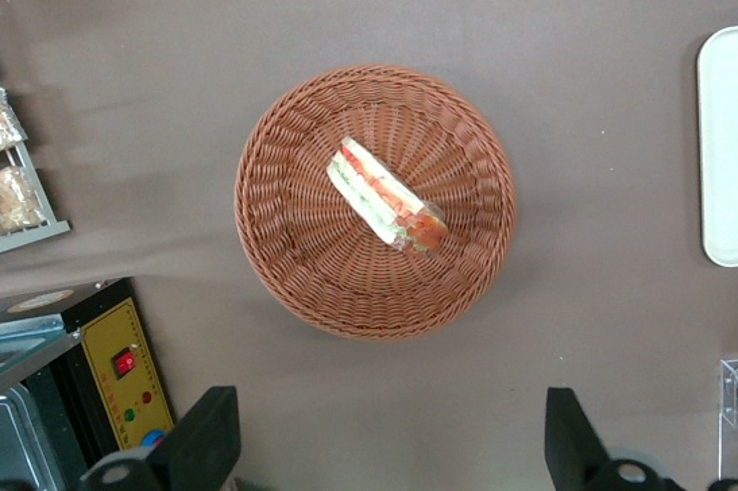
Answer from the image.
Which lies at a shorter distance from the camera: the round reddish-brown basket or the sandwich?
The sandwich
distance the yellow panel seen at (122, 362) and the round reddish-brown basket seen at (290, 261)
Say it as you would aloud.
Two hundred thirteen millimetres
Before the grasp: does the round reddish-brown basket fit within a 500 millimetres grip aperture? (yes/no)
Yes
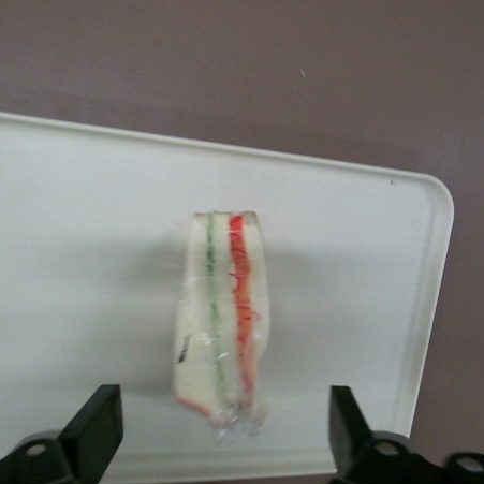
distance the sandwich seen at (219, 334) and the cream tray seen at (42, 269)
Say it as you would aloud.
One hundred thirty-two millimetres
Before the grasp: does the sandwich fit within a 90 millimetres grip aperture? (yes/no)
Yes
